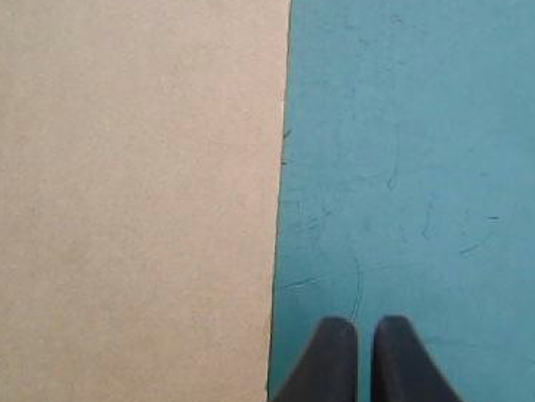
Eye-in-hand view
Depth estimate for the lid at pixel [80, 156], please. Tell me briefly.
It's 270 mm away.

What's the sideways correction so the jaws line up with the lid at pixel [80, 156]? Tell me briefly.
Just about 104 mm left.

